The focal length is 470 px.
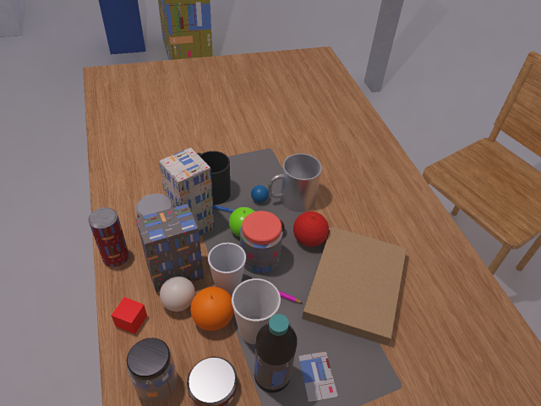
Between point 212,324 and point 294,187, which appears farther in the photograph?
point 294,187

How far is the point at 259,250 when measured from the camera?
0.937 m

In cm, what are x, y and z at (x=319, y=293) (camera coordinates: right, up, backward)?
(10.0, -18.2, -93.8)

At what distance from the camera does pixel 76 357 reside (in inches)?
65.53

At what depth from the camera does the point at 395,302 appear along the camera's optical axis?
3.050ft

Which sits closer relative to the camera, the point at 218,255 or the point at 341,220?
the point at 218,255

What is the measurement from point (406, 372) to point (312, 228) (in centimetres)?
34.0

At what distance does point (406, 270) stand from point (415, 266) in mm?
25

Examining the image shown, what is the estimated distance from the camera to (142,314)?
90.0 centimetres

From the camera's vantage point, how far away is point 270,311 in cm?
88.7

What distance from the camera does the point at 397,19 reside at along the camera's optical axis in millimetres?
2540

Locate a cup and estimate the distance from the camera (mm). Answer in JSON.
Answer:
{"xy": [254, 306], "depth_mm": 906}

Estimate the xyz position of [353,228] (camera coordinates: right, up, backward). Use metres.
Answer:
(0.197, -0.061, -1.097)

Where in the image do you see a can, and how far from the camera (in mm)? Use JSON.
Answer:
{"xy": [109, 236], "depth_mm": 921}

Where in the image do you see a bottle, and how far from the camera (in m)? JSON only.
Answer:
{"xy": [275, 354], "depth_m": 0.729}

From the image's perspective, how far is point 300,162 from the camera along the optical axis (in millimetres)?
1124

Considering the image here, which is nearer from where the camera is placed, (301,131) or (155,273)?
(155,273)

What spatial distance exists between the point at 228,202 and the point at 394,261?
1.357 ft

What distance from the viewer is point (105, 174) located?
1179 millimetres

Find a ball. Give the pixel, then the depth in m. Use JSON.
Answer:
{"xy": [177, 293], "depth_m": 0.888}

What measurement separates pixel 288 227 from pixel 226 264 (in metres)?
0.195
